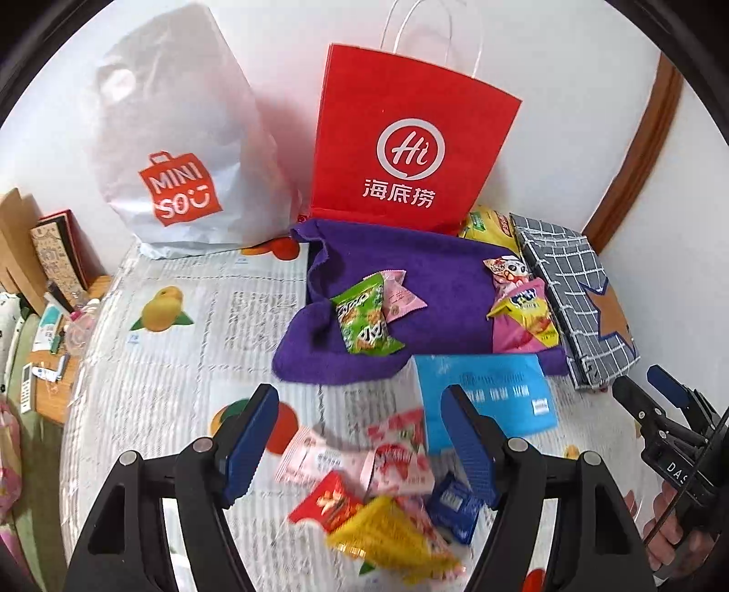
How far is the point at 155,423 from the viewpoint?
0.657ft

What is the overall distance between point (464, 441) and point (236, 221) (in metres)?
0.325

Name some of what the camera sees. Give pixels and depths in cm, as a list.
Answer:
- matt red paper bag (413,137): 27.6 cm
- crinkled white plastic bag (182,150): 20.1 cm
- purple towel (438,278): 38.3 cm
- snack packets (365,319): 26.6 cm

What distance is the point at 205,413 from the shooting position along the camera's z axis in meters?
0.221

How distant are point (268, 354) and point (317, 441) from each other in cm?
10.6

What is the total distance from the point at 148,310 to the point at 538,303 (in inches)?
18.66

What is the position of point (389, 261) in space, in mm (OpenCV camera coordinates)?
(41, -77, 383)

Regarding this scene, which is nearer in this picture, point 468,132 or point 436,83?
point 436,83

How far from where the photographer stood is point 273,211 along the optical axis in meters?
0.330

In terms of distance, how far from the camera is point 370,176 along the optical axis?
1.050 feet

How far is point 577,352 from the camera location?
12.41 inches

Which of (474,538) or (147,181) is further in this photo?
(147,181)

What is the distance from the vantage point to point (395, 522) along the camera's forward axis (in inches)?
6.54

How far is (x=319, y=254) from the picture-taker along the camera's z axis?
12.24 inches

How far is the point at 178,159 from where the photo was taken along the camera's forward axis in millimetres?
209

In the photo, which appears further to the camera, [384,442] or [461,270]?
[461,270]

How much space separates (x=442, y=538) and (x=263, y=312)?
288 millimetres

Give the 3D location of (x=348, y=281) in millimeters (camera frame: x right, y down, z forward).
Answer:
(-14, -43, 346)
